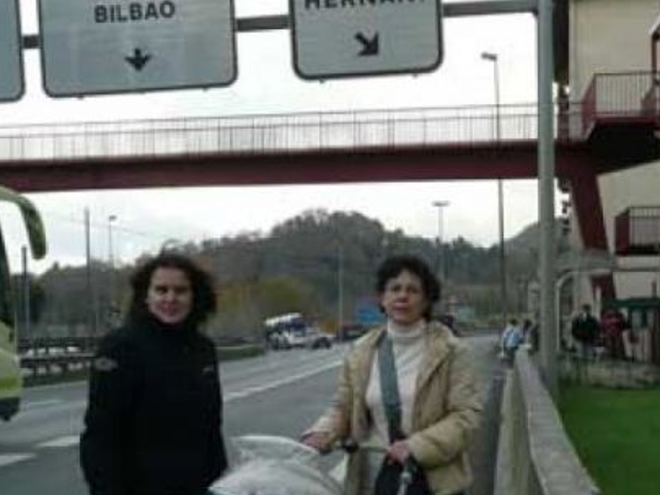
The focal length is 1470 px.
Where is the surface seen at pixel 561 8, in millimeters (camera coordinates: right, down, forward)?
(9357, -9647, 58993)

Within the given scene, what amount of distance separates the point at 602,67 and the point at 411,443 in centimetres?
5331

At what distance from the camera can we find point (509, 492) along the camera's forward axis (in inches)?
356

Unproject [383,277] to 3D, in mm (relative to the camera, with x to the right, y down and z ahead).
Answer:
(201, 112, 5496)

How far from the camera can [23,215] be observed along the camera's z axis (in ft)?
61.1

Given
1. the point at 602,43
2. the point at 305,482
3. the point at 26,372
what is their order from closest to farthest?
the point at 305,482, the point at 26,372, the point at 602,43

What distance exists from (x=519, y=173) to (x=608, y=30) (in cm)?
1483

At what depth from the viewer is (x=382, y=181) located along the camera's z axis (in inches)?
1777

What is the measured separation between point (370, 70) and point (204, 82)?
6.95ft

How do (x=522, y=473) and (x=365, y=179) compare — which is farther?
(x=365, y=179)

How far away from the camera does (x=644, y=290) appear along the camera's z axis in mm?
55271

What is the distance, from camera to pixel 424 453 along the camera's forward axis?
5.16 m

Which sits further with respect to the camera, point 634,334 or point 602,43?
point 602,43

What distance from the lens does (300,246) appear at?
261 ft

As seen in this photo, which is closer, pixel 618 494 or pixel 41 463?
pixel 618 494

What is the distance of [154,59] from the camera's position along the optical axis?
1644cm

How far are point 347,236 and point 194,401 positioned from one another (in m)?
66.7

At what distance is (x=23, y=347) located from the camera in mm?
52084

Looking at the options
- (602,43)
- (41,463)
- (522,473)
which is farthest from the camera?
(602,43)

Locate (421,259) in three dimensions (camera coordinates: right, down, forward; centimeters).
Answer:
(35, 5, 559)

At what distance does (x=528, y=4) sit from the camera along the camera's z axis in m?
17.3

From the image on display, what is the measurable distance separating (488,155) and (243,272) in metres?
33.4

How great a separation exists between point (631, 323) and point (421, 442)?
35728 millimetres
